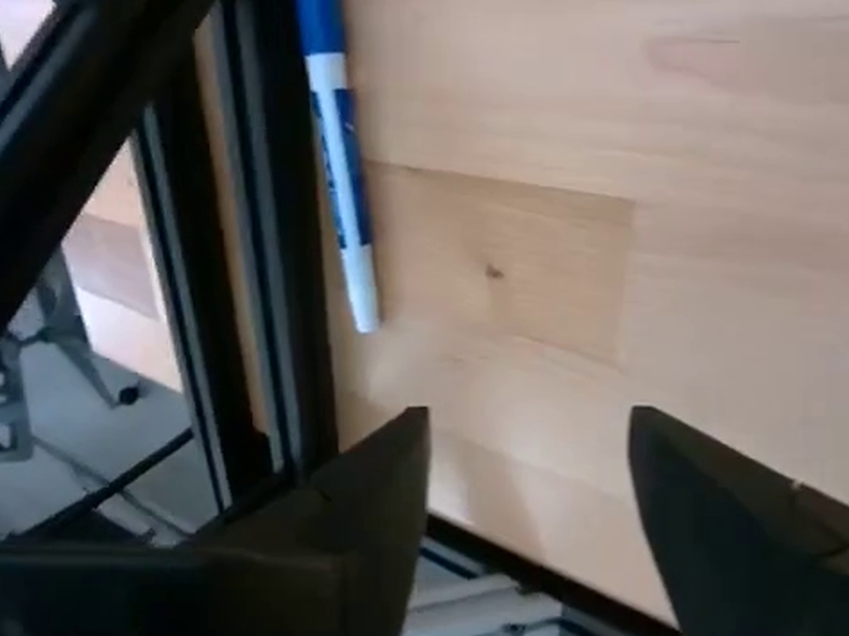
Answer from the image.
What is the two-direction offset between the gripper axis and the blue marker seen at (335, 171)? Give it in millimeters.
49 millimetres to the left; 40 millimetres up
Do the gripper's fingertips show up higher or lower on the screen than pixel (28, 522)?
higher
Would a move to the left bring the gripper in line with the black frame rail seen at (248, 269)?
yes
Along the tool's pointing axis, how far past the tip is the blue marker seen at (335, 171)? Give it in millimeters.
~91 millimetres
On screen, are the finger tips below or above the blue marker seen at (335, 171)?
below
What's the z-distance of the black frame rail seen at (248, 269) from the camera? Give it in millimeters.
~206 millimetres
